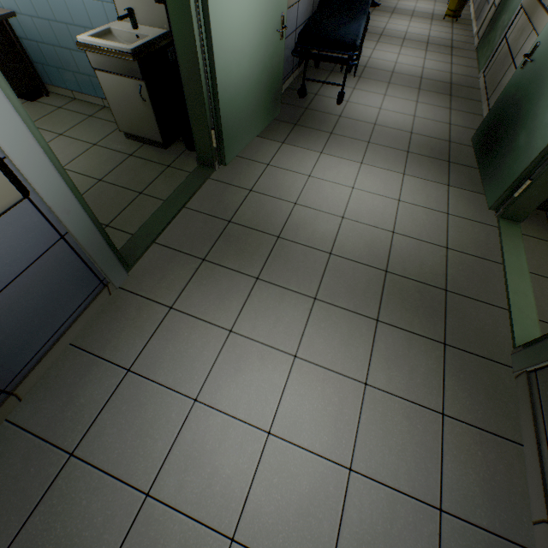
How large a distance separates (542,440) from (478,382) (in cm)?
40

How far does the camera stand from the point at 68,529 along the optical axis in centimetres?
138

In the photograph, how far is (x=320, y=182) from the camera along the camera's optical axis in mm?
3033

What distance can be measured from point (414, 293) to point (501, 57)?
4.68 meters

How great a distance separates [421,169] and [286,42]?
8.46 ft

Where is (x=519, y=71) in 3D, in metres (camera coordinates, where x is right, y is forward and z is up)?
(2.63, 2.94, 2.17)

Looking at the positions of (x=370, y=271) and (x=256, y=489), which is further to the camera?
(x=370, y=271)

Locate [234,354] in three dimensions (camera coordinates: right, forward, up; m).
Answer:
(-0.28, 1.91, -0.56)

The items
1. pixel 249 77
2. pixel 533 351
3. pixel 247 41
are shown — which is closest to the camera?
pixel 533 351

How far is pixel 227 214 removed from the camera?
269 centimetres

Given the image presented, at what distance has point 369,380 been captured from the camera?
1854 millimetres

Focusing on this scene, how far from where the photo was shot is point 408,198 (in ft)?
9.70

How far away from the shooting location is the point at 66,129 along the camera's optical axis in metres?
3.39

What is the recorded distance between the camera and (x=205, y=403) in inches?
68.0

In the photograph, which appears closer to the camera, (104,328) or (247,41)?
(104,328)

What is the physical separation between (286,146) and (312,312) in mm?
2272

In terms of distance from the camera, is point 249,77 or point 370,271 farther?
point 249,77

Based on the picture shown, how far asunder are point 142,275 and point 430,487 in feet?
7.86

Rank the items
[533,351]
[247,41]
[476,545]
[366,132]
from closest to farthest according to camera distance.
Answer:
[476,545]
[533,351]
[247,41]
[366,132]

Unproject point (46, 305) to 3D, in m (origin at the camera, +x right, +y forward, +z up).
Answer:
(-1.38, 1.66, -0.19)

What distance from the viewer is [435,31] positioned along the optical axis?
6426 mm

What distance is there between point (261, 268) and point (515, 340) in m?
2.00

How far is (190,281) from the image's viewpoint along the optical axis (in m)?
2.23
